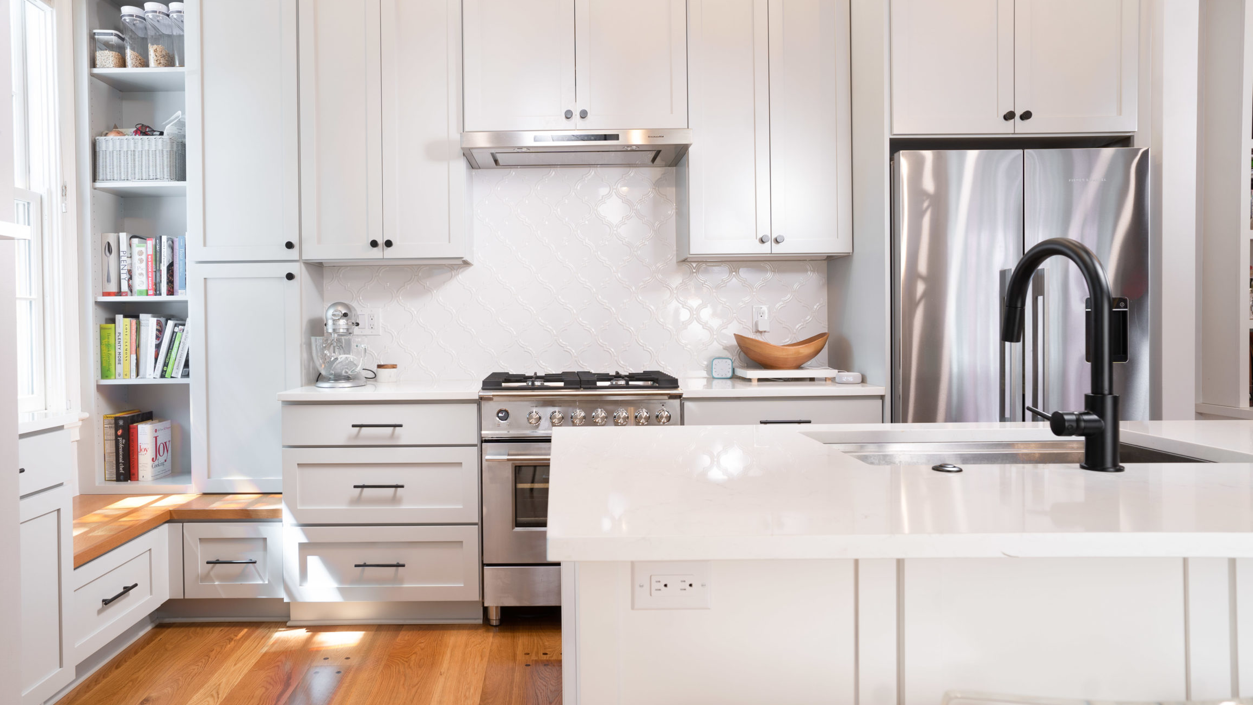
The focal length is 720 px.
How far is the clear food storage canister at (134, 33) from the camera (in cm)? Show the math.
Edges: (132, 6), (139, 67)
Physical span ≈ 27.0 cm
Span in the image = √((139 − 132)² + (67 − 6)²) = 61 px
Depth = focal length × physical span ÷ span in the image = 720 × 27.0 ÷ 61 = 318.7 cm
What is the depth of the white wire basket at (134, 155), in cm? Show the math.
Edges: (95, 158), (185, 158)
Physical span ≈ 39.1 cm
Span in the image = 185 − 95 = 90 px
Depth = focal length × physical span ÷ span in the image = 720 × 39.1 ÷ 90 = 312.8 cm
